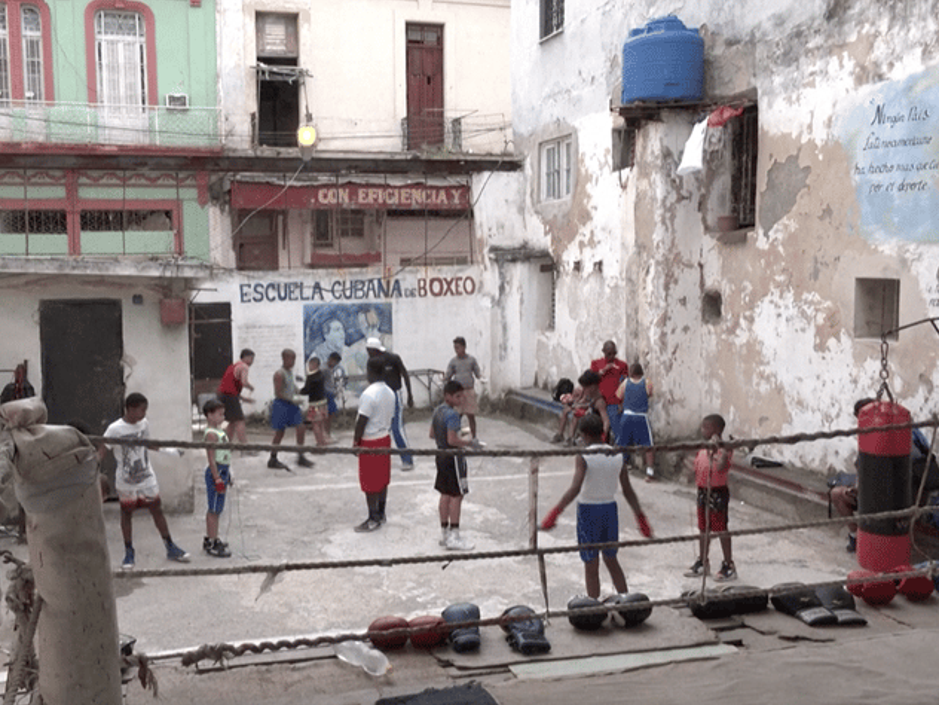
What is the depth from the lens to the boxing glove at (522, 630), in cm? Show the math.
Opposite edges: (525, 605), (525, 655)
Actual size parallel to the image plane ≈ 23.9 cm
Size in pixels = 655 - 605 = 50 px
Focal length ≈ 960 px
Distance = focal length * actual size / size in pixels = 960 * 23.9 / 50 = 458.9 cm
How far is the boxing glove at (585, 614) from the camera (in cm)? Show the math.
Opposite edges: (568, 614), (608, 614)
Actual size parallel to the image plane ≈ 19.9 cm
Size in pixels = 608 - 568 = 40 px
Distance = focal length * actual size / size in pixels = 960 * 19.9 / 40 = 477.6 cm
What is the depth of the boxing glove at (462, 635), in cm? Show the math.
Opposite edges: (461, 602), (461, 653)
Actual size parallel to the image plane ≈ 24.9 cm
Size in pixels = 653 - 602 = 51 px
Distance = focal length * actual size / size in pixels = 960 * 24.9 / 51 = 468.7 cm
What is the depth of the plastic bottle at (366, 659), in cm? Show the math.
Opposite edges: (334, 645), (388, 672)
Actual size parallel to the image plane ≈ 28.0 cm
Size in pixels = sqrt((388 - 334)^2 + (672 - 645)^2) = 60 px
Distance = focal length * actual size / size in pixels = 960 * 28.0 / 60 = 448.0 cm
